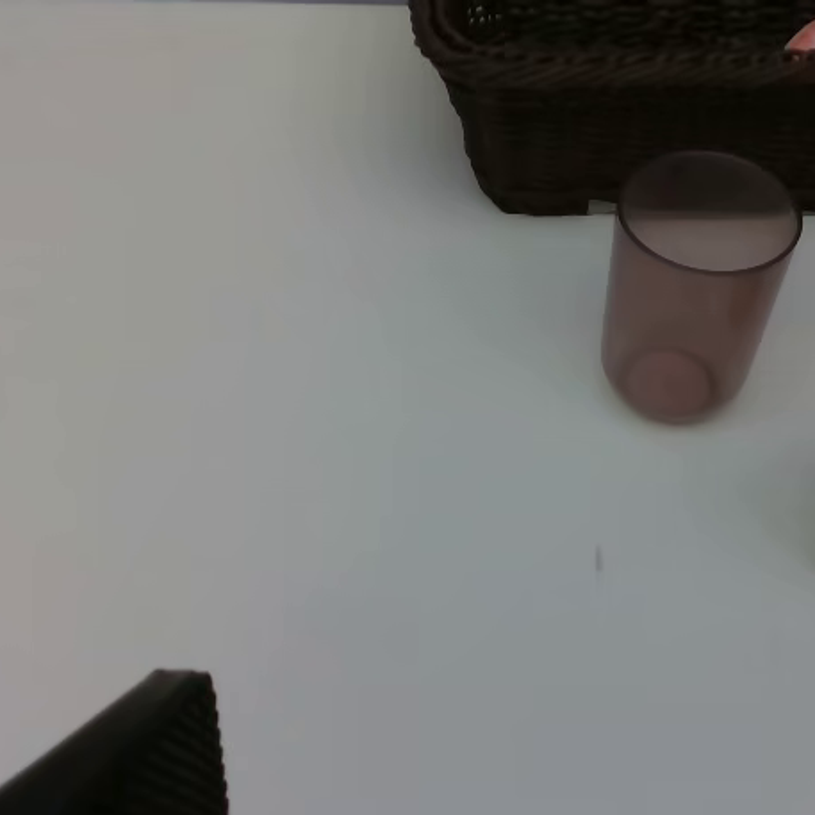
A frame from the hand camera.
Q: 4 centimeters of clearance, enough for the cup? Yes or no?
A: no
